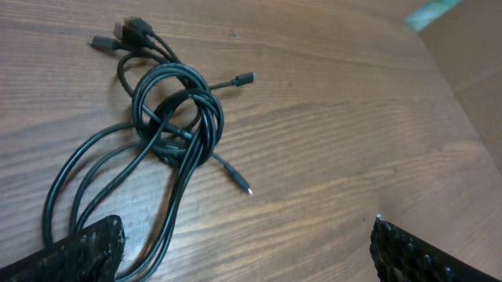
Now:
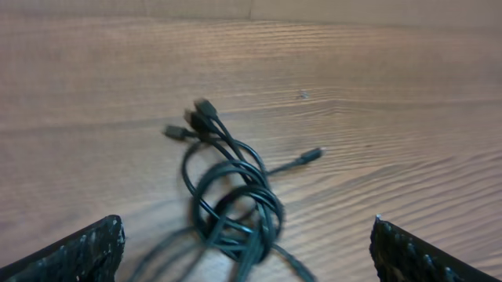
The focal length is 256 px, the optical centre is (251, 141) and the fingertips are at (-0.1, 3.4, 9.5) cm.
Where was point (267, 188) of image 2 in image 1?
[209, 93]
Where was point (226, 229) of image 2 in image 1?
[165, 134]
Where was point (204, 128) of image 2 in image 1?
[138, 42]
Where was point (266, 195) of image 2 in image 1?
[208, 98]
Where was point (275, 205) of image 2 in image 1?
[216, 108]
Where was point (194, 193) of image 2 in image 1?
[133, 94]
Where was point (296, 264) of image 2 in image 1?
[232, 170]
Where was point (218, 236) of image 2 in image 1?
[158, 138]
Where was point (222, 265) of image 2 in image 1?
[161, 173]
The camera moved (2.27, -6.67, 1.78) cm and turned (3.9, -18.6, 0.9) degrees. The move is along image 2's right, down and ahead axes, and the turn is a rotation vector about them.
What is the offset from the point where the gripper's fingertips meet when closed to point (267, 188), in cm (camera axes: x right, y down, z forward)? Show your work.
In image 1: (209, 93)
Lens distortion: small
Without the rotation = (209, 93) rotated by (-3.9, 18.6, -0.9) degrees = (292, 111)
Shift in y = 111 − 188 = -77 px
Pixels from centre = 111 − 141 = -30 px
Depth = (focal length × move down − pixels from centre × move ahead) ÷ shift = (256 × (-6.67) − (-30) × 1.78) ÷ (-77) = (-1707.52 − (-53.4)) ÷ (-77) = -1654.12 ÷ (-77) = 21.5 cm
Right of the camera = (x − centre x) × depth ÷ focal length = (267 − 251) × 21.5 ÷ 256 = 1.3 cm
Down from the camera = (y − centre y) × depth ÷ focal length = (188 − 141) × 21.5 ÷ 256 = 3.9 cm
Offset = (right, down, depth) − fingertips = (1.3, 3.9, 21.5) − (-0.1, 3.4, 9.5) = (1.4, 0.5, 12.0) cm
Is that point where the fingertips would close? no
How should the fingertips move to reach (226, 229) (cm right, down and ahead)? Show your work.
In image 1: (165, 134)
Lens distortion: small
Without the rotation = (165, 134) rotated by (-3.9, 18.6, -0.9) degrees = (251, 152)
Shift in y = 152 − 229 = -77 px
Pixels from centre = 152 − 141 = 11 px
Depth = (focal length × move down − pixels from centre × move ahead) ÷ shift = (256 × (-6.67) − 11 × 1.78) ÷ (-77) = (-1707.52 − 19.58) ÷ (-77) = -1727.1 ÷ (-77) = 22.4 cm
Right of the camera = (x − centre x) × depth ÷ focal length = (226 − 251) × 22.4 ÷ 256 = -2.2 cm
Down from the camera = (y − centre y) × depth ÷ focal length = (229 − 141) × 22.4 ÷ 256 = 7.7 cm
Offset = (right, down, depth) − fingertips = (-2.2, 7.7, 22.4) − (-0.1, 3.4, 9.5) = (-2.1, 4.3, 12.9) cm
Is that point where the fingertips would close? no
